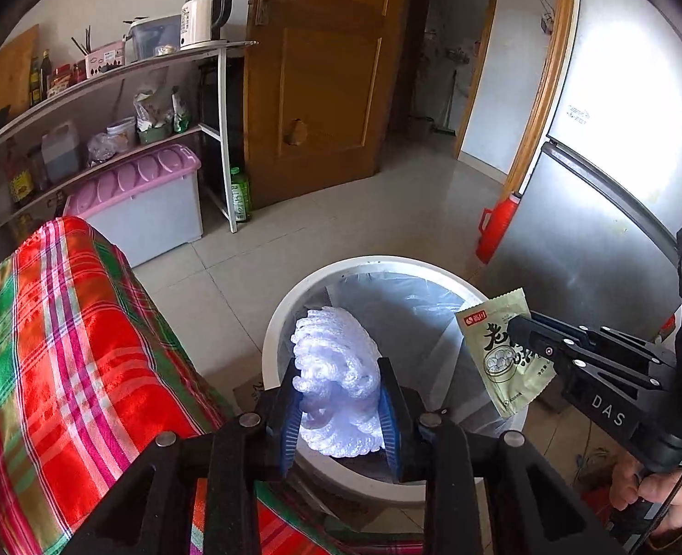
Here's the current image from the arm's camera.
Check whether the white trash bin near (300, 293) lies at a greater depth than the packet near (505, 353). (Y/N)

Y

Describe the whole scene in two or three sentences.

Two black grippers are held over a round, lined bin on a tiled floor, one gripping a white foam net and the other a small pale green packet. A plaid cloth covers a surface on the left, with shelves of containers and bottles behind it. An open door is at the back, and a silver fridge stands on the right.

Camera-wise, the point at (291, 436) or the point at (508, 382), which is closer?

The point at (291, 436), by the look of it.

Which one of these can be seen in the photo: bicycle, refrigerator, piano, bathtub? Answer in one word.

Refrigerator

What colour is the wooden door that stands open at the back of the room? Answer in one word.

Brown

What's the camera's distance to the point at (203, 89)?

33.9 in or so.

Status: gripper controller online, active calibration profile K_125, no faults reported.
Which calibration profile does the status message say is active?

The active calibration profile is K_125.

